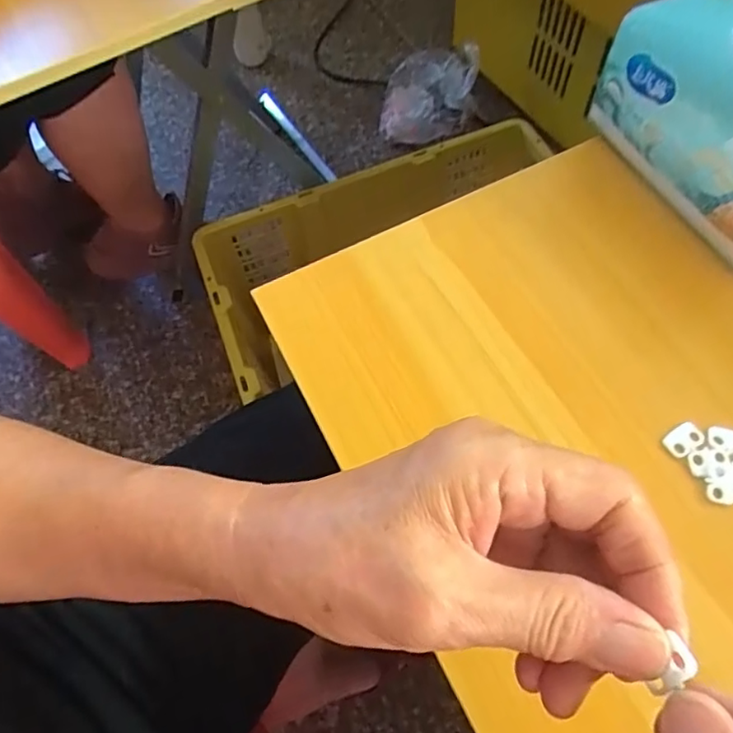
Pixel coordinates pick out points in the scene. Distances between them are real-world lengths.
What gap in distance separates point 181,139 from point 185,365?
53.9 cm

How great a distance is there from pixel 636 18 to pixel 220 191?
0.87 metres

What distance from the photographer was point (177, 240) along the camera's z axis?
89.0 centimetres

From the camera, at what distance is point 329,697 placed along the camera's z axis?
0.63 m

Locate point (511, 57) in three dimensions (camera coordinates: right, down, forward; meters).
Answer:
(0.256, -0.545, 1.022)

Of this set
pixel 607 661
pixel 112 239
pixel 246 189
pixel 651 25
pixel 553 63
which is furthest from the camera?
pixel 246 189

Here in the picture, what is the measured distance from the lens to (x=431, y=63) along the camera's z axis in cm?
105.2

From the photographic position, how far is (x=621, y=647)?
156mm

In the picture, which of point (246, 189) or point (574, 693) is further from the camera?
point (246, 189)

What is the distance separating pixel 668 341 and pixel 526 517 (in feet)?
0.61

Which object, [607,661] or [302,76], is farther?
[302,76]

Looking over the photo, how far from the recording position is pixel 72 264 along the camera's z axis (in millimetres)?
949

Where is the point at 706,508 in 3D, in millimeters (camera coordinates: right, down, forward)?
(156, 65, 267)

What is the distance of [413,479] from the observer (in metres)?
0.17

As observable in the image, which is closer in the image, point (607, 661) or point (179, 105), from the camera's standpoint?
point (607, 661)

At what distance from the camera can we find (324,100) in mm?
1154

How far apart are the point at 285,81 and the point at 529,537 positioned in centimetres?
120.0

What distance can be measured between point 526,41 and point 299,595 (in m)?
1.06

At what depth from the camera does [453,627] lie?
154 mm

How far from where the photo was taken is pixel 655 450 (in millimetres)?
279

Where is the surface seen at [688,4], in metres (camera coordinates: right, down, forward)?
(0.169, -0.189, 0.304)

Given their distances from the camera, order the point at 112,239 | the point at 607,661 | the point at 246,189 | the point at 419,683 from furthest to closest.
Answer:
the point at 246,189
the point at 112,239
the point at 419,683
the point at 607,661

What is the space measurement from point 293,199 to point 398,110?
0.46 metres
